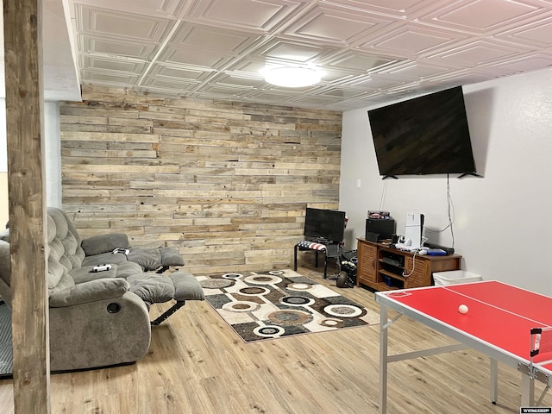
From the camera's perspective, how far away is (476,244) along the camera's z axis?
443 centimetres

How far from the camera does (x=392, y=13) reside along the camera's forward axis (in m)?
2.61

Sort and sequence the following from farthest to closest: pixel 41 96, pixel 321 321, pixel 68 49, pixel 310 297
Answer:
pixel 310 297 > pixel 321 321 > pixel 68 49 > pixel 41 96

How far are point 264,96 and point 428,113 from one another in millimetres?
2029

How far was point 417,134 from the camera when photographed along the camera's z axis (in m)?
4.89

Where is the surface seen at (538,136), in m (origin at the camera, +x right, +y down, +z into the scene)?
(2.34, -0.63, 3.81)

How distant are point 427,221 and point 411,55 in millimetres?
2208

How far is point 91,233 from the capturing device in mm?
5406

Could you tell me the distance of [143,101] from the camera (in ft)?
18.0

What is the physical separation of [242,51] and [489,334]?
8.87 ft

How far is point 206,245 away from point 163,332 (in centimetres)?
219

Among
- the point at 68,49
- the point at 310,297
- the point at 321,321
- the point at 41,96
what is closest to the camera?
the point at 41,96

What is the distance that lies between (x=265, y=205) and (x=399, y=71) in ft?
9.60

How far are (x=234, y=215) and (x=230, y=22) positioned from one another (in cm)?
354

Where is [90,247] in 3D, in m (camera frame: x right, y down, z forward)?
(-2.16, 0.48, 4.99)

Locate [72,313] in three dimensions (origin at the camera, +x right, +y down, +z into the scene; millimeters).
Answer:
(-1437, 753, 3031)

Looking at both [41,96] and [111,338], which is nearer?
[41,96]

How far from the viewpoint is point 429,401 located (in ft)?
9.04

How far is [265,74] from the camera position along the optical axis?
426 cm

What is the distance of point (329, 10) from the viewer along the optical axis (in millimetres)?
2584

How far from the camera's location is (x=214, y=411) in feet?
8.56

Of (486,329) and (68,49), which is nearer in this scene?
(486,329)
